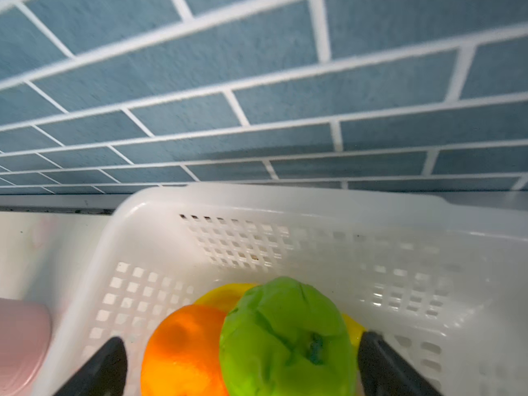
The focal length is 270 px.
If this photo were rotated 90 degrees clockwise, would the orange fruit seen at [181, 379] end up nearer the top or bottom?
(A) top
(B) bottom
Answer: (A)
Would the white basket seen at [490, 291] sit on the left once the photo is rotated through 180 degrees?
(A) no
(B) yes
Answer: (B)
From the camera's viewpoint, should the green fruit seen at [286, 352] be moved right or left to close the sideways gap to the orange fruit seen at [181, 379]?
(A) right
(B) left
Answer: (B)
